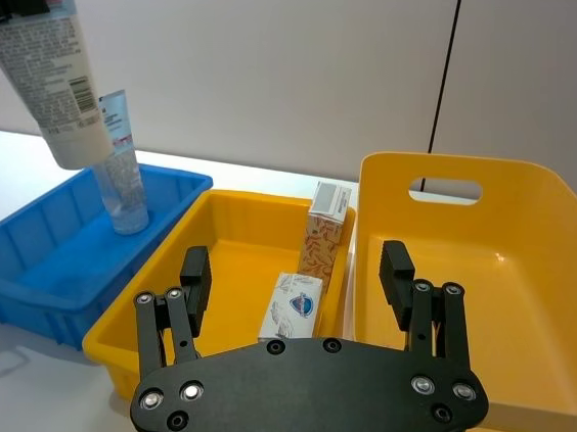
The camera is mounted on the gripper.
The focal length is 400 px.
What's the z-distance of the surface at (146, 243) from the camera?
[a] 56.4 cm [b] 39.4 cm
b
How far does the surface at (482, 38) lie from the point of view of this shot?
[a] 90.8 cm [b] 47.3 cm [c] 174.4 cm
b
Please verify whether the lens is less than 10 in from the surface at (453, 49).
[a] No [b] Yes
a
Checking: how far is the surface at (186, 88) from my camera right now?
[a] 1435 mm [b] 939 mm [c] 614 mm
c
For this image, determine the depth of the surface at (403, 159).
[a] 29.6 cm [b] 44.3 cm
b
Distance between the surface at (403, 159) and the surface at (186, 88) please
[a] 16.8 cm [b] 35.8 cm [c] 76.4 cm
b
